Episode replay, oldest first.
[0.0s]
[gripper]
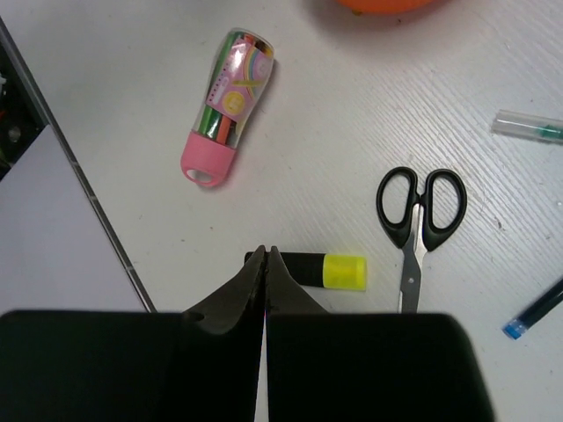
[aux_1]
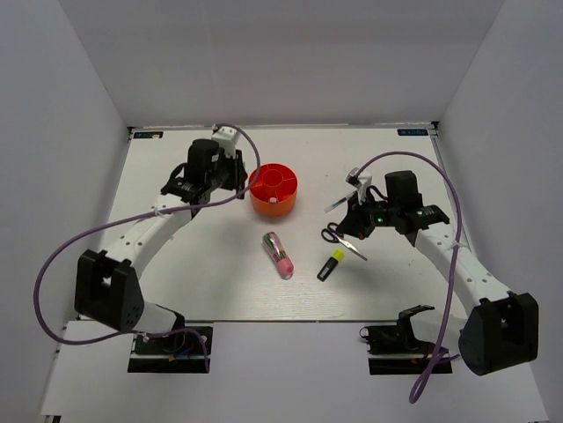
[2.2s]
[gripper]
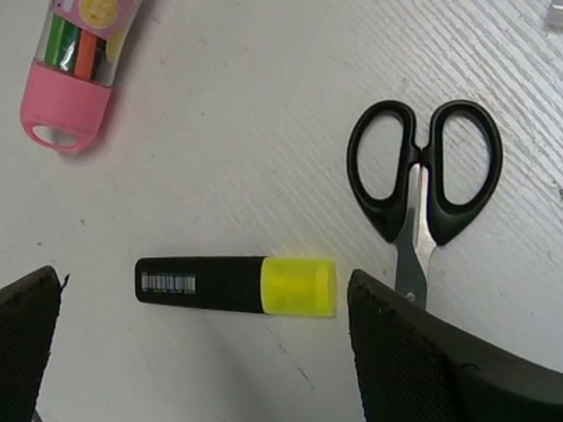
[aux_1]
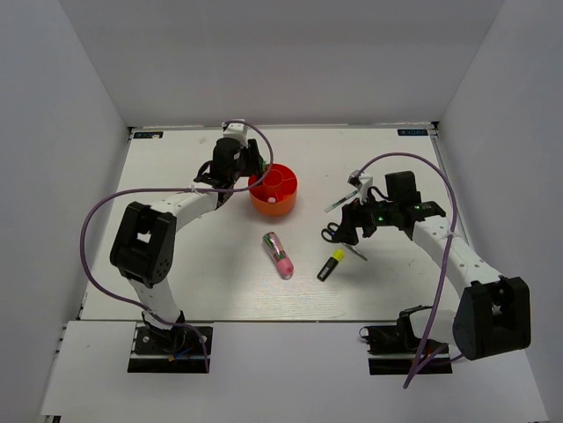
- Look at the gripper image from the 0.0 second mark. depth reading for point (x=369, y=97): 284 mm
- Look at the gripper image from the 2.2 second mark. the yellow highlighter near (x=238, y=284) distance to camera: 262 mm
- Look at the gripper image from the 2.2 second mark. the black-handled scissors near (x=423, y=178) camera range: 246 mm
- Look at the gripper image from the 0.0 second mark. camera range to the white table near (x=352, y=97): 289 mm
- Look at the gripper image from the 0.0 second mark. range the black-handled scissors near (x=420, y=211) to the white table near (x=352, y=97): 111 mm
